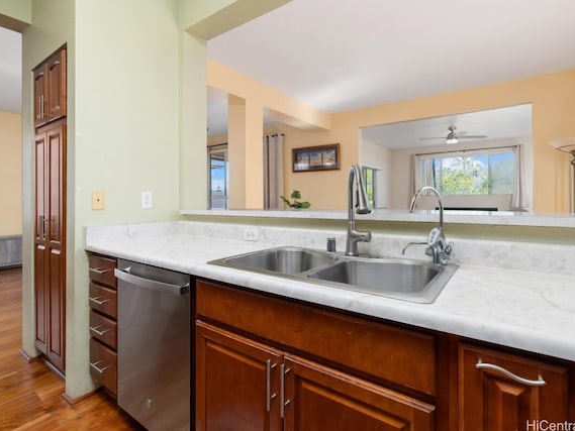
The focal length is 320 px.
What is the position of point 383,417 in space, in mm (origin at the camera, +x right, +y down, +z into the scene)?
(234, 493, 779)

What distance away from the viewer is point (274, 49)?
2968mm

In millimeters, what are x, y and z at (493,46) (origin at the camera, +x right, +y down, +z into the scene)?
(1870, -1531, 2904)

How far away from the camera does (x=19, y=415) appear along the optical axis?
1.56 meters

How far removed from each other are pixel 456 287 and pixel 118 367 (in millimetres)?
1509

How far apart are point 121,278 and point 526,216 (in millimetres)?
1664

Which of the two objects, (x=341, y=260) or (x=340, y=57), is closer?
(x=341, y=260)

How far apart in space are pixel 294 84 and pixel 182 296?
3.24m

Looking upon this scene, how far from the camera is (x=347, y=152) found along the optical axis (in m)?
5.04

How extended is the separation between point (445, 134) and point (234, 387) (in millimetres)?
6776

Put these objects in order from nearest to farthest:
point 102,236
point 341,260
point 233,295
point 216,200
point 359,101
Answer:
point 233,295 < point 341,260 < point 102,236 < point 359,101 < point 216,200

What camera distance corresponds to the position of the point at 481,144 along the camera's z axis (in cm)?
730

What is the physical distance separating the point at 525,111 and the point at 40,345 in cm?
642

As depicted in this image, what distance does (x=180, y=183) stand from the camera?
217cm

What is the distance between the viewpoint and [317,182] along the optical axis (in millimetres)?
5303

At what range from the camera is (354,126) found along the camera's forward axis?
16.2 feet

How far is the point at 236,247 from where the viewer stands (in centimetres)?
165

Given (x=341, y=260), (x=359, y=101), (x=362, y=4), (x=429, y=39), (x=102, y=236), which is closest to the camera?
(x=341, y=260)

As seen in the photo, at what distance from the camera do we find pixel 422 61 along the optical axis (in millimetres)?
3204

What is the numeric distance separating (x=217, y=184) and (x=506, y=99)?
5.00 metres

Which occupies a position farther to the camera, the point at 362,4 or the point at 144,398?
the point at 362,4

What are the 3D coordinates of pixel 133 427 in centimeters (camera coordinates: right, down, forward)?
(-73, 101, 151)

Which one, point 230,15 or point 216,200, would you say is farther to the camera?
point 216,200
